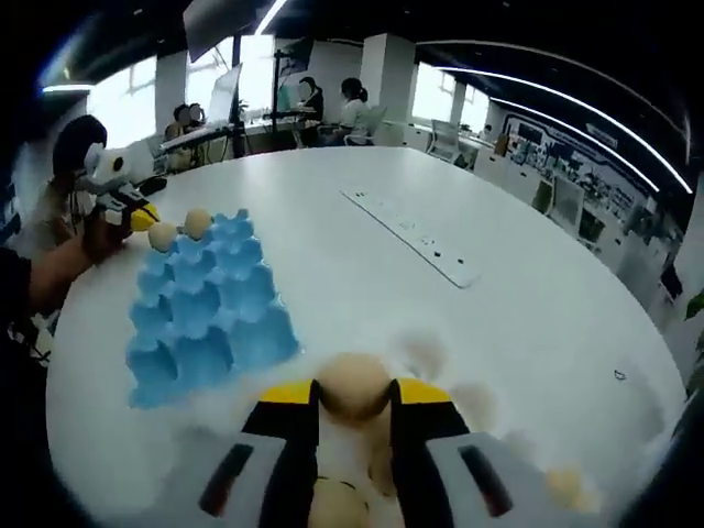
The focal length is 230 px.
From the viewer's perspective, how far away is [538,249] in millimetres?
355

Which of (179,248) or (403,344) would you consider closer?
(403,344)

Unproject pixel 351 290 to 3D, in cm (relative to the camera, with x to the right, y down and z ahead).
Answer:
(-0.4, 1.8, 22.8)

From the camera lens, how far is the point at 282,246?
27.4 centimetres

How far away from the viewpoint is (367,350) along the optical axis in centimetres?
14.5

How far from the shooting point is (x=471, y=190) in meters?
0.555

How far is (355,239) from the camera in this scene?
0.986ft

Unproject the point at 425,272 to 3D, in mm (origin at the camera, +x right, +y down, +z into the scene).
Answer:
(81, -1, 262)

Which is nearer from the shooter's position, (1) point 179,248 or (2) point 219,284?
(2) point 219,284

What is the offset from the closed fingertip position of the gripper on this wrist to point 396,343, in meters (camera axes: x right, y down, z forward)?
(0.017, -0.007, 0.024)

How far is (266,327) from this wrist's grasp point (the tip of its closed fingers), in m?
0.085

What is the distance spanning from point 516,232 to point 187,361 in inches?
21.52

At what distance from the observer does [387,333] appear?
0.157 metres

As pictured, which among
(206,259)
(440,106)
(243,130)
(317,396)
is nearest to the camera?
(317,396)

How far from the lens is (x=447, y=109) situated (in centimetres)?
428.7

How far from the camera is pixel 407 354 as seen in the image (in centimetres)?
14.5

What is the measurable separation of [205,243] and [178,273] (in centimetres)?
6.1

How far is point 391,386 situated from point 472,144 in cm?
300.9

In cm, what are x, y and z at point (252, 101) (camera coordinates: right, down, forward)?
(-183.8, -305.3, 298.0)

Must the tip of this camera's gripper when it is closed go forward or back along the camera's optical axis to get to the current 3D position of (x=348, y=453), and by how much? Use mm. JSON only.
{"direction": "back", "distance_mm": 36}

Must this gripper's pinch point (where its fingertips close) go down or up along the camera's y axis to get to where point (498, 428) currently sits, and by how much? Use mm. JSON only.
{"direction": "down", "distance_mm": 44}

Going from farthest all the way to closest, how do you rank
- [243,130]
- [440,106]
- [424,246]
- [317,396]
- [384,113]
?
[440,106] > [384,113] > [243,130] > [424,246] > [317,396]

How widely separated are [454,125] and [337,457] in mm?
2971

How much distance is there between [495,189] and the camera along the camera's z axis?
62.5cm

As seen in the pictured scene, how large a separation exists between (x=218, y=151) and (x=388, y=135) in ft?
8.572

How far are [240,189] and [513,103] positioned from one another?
7236mm

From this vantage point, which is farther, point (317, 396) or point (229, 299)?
point (229, 299)
